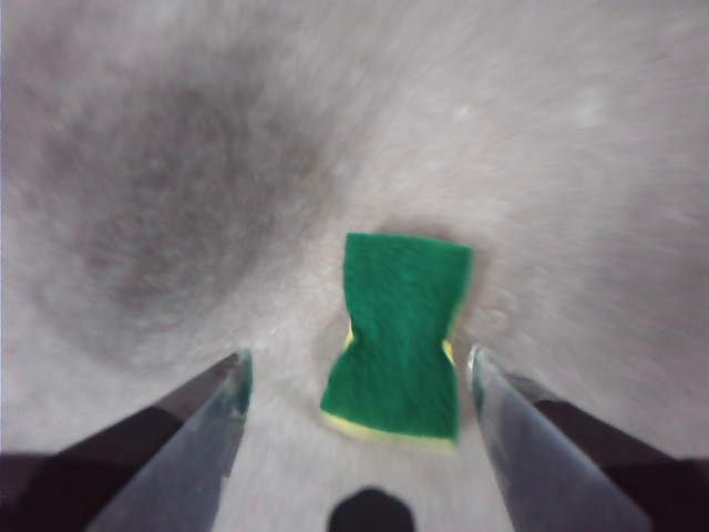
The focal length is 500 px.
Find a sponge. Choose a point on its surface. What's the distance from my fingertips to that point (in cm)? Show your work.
Where the fingertips would meet: pixel (362, 360), depth ≈ 13.4 cm
Sponge: pixel (390, 388), depth ≈ 24.2 cm
Ahead = object depth − fingertip depth = 24.2 − 13.4 = 10.8 cm
Right of the fingertips ≈ 1.3 cm
Down from the fingertips ≈ 3.4 cm
Straight-line distance = √(ahead² + right² + down²) = √(10.8² + 1.3² + 3.4²) = 11.4 cm
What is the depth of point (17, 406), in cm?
29.4
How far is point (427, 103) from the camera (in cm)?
31.9
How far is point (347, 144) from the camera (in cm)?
31.6
